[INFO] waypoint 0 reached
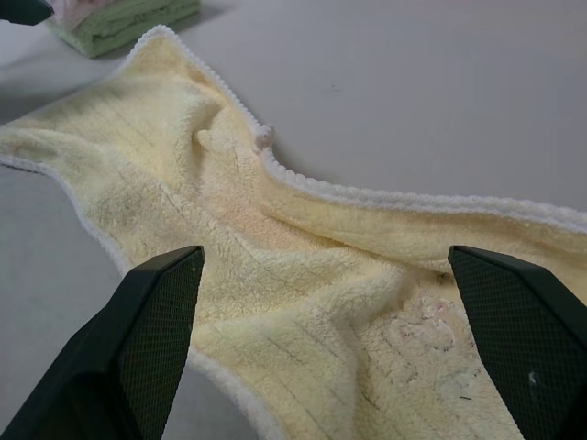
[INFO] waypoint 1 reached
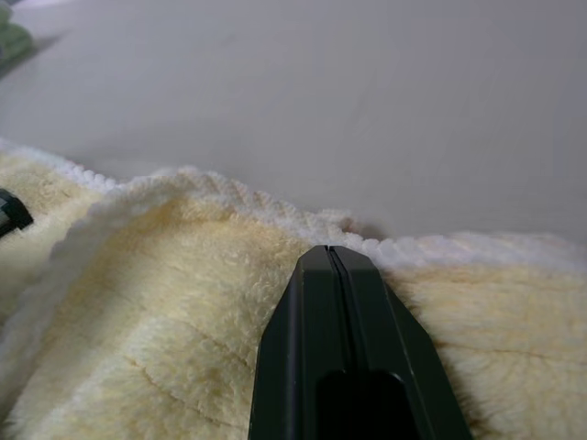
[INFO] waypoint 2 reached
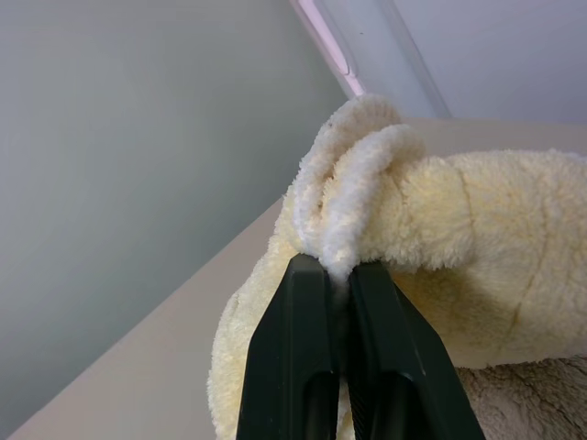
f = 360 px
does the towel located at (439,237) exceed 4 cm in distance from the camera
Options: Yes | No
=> Yes
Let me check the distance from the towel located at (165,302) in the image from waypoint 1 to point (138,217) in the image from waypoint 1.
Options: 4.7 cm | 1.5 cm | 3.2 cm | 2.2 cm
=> 3.2 cm
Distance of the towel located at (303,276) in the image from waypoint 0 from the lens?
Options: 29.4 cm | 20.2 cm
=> 20.2 cm
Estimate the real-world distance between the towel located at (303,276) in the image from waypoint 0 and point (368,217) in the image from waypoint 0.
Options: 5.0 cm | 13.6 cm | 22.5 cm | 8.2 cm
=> 5.0 cm
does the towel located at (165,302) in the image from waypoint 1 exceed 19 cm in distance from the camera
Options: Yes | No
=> No
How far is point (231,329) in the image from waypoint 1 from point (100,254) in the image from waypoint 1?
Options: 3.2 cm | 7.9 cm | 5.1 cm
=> 5.1 cm
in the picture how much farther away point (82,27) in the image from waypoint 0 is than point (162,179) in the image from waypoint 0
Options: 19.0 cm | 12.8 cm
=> 12.8 cm
